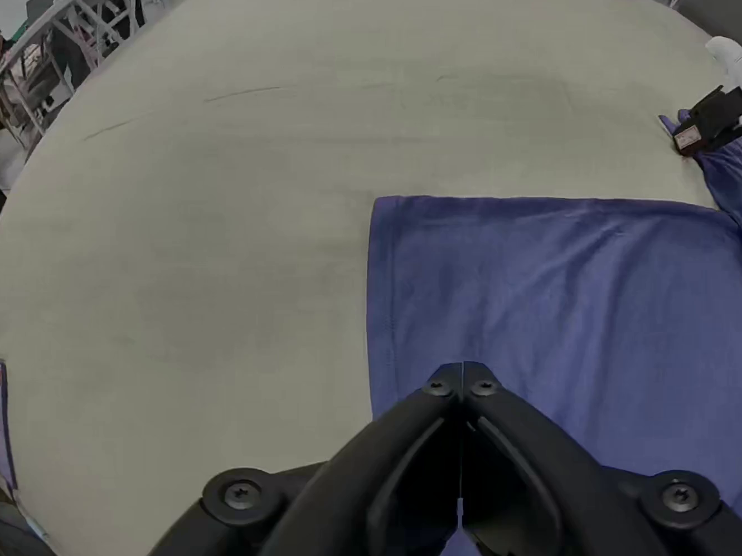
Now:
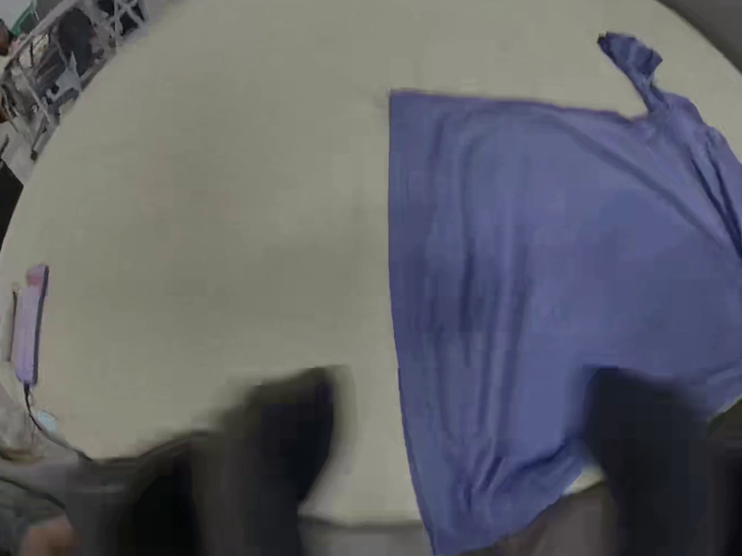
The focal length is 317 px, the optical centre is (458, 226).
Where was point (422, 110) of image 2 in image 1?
[424, 211]
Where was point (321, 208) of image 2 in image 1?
[263, 408]
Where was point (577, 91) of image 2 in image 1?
[648, 159]
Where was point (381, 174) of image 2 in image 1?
[354, 350]
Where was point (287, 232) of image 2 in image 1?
[222, 437]
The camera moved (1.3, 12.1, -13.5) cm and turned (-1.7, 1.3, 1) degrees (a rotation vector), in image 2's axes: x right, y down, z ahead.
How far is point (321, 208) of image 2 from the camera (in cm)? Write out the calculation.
Match in image 1: (263, 408)
Lens distortion: too large to triangulate
Estimated depth ≈ 27.9 cm
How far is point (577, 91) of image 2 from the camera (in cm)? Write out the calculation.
Match in image 1: (648, 159)
Lens distortion: too large to triangulate
Estimated depth ≈ 43.2 cm
